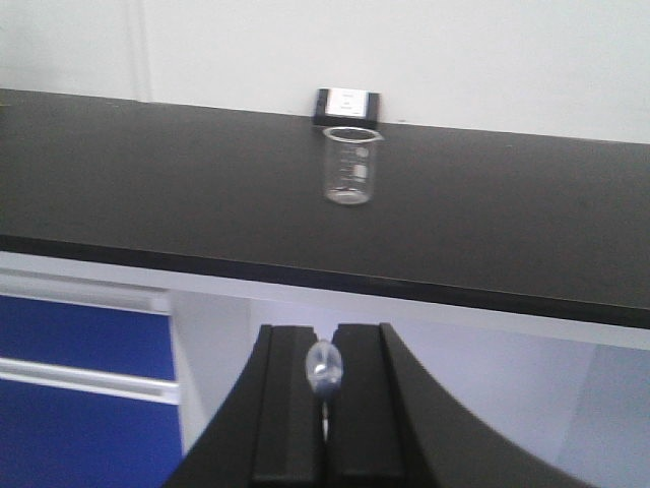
How much farther off is point [523, 23] than the black worktop near [152, 193]? [cm] No need to be exact. Return JSON.
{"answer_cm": 37}
